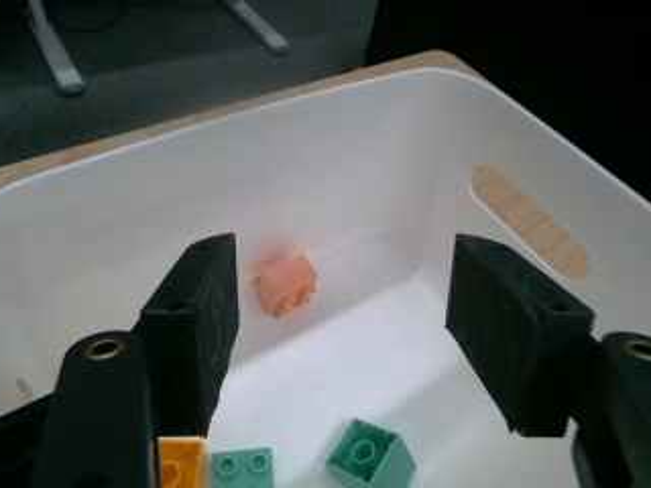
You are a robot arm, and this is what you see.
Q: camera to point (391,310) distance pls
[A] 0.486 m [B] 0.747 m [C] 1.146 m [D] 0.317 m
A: [D] 0.317 m
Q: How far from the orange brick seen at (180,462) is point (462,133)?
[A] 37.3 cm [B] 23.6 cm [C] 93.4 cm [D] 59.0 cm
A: [B] 23.6 cm
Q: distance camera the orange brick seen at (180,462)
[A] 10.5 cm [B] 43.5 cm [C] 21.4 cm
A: [C] 21.4 cm
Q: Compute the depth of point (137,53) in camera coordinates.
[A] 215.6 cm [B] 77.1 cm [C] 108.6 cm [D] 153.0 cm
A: [D] 153.0 cm
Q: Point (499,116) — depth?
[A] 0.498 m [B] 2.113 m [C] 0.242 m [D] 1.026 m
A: [C] 0.242 m
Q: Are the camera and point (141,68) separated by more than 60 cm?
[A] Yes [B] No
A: [A] Yes
